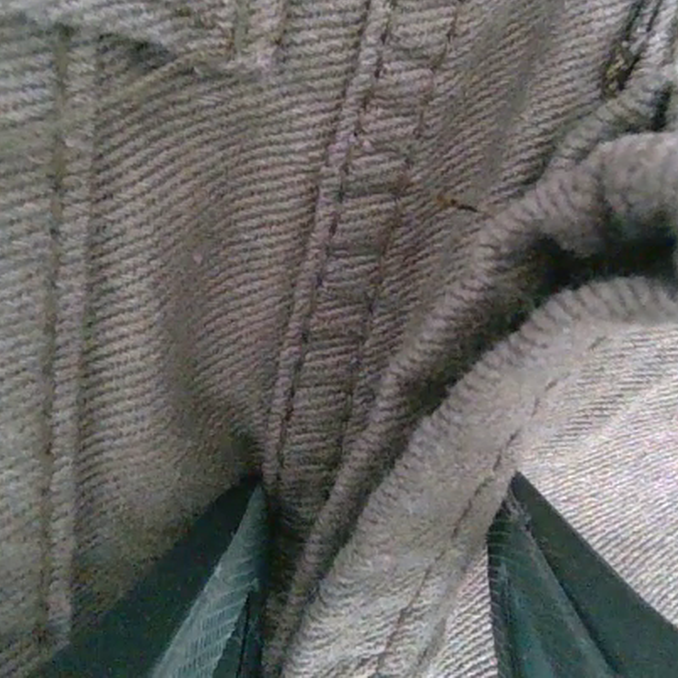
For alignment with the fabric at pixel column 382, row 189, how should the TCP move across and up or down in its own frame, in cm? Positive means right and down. +0.0, -4.5
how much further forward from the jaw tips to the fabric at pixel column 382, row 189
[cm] 0.8
